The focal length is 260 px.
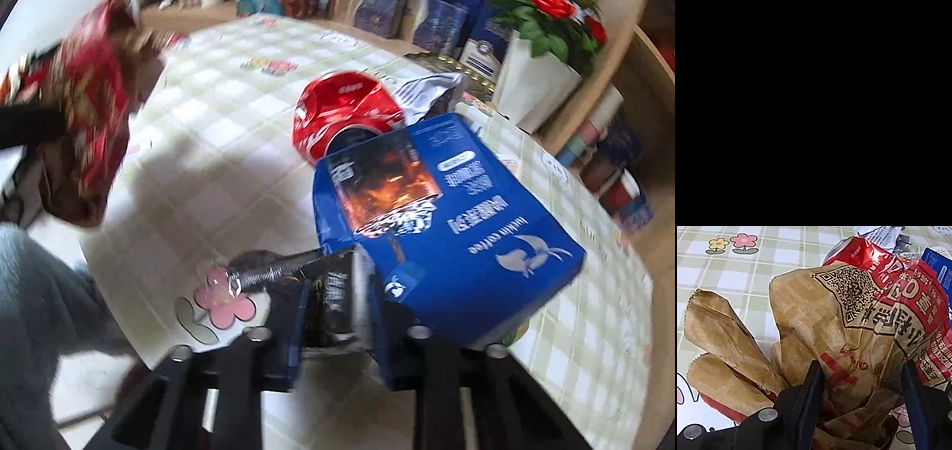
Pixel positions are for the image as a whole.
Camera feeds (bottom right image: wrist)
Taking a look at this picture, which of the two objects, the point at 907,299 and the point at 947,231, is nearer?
the point at 907,299

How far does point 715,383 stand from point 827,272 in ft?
0.264

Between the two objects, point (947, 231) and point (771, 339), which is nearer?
point (771, 339)

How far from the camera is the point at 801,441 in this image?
0.255ft

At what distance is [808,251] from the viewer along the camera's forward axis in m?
0.369

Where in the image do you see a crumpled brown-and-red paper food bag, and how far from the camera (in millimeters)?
(863, 323), 112 millimeters

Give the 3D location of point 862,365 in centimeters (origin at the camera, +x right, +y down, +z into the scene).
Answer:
(2.0, 1.2, 11.0)

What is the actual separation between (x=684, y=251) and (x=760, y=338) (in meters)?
0.187

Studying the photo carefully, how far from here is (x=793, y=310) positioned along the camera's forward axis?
0.123 metres

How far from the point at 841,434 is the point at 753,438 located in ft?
0.199

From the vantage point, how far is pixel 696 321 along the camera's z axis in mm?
125

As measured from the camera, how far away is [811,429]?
0.292 feet

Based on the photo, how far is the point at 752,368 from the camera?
125 millimetres

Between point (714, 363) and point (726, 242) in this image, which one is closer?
point (714, 363)

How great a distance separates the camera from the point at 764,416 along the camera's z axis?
0.268ft

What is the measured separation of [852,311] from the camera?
4.59 inches

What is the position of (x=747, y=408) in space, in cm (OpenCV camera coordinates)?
(-3.3, 3.4, 11.9)

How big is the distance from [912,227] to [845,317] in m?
0.487
